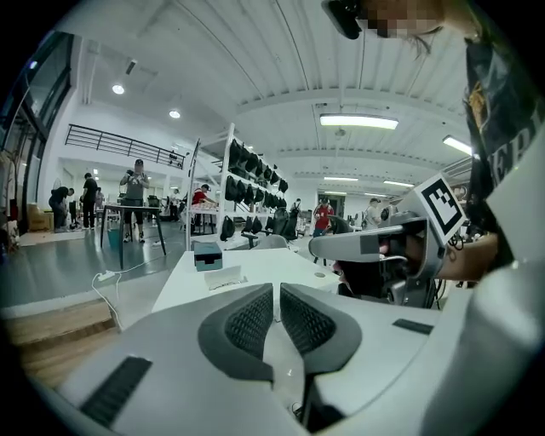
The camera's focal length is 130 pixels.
Input: which one is more distant pixel (182, 247) or pixel (346, 238)
Format: JSON
Output: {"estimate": "pixel (182, 247)"}
Input: Pixel (377, 153) nearer to the lens than pixel (180, 273)? Format: JSON
Output: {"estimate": false}
Input: Looking at this photo, what's the depth of pixel (383, 169), in feet? Format: JSON
Output: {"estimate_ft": 11.5}
Input: What's the distance from my viewpoint to pixel (192, 239), in feet? Format: JSON
Output: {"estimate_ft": 4.9}
